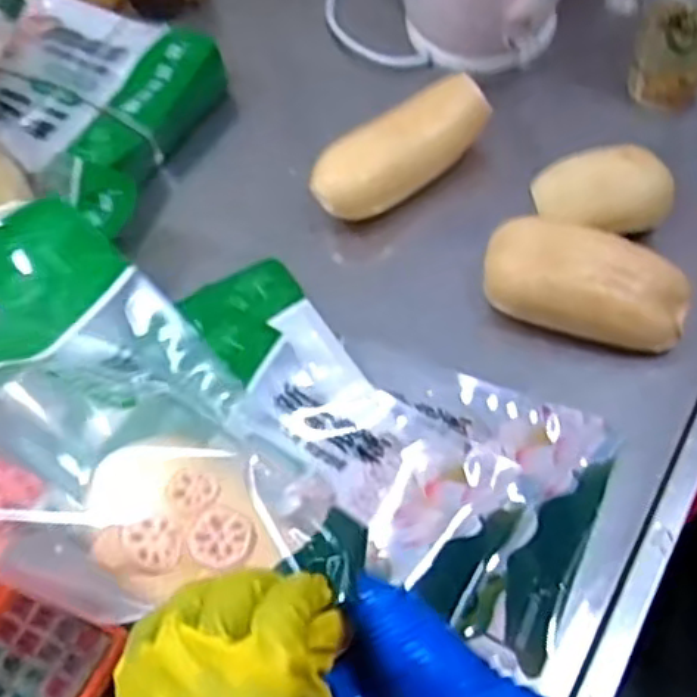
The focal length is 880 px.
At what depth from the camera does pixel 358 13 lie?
2.840 feet

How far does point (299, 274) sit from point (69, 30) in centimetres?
33.2

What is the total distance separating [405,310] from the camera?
0.729 meters

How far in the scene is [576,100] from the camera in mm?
810

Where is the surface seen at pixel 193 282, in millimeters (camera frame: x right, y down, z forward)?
(-132, -56, 778)

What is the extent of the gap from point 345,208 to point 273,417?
0.628ft

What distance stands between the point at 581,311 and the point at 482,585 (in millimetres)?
213

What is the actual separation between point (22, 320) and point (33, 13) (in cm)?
50.3

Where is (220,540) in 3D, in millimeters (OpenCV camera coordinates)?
(-57, 87, 401)

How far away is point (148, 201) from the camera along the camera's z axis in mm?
810

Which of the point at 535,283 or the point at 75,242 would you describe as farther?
the point at 535,283

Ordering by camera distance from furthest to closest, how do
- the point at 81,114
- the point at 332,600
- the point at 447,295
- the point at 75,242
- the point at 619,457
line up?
the point at 81,114 > the point at 447,295 > the point at 619,457 > the point at 75,242 > the point at 332,600

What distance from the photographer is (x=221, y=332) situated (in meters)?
0.702

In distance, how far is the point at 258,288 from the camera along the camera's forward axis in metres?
0.726

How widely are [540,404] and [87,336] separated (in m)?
0.333

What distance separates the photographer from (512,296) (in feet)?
2.155

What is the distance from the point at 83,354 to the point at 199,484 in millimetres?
119

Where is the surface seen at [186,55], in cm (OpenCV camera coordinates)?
(-14.3, -26.1, 81.6)

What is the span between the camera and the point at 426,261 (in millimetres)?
758

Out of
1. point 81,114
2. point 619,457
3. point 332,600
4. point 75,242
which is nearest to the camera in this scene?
point 332,600

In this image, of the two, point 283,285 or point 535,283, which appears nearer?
point 535,283

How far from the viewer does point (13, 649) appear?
1.771ft

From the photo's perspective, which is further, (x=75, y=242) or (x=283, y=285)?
(x=283, y=285)
